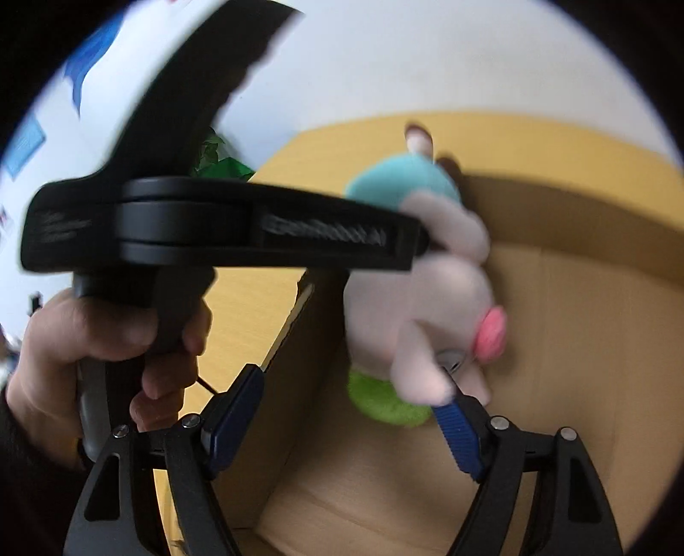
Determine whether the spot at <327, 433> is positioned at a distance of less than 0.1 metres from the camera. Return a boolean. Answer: false
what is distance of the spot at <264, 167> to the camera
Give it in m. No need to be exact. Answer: ~0.63 metres
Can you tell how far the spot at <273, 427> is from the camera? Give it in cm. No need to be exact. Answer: ~16 centimetres
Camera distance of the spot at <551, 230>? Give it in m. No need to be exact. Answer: ~0.19 metres
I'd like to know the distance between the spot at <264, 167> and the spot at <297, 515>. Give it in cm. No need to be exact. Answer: ~73 centimetres
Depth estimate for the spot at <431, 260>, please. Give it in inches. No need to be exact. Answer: ~5 inches
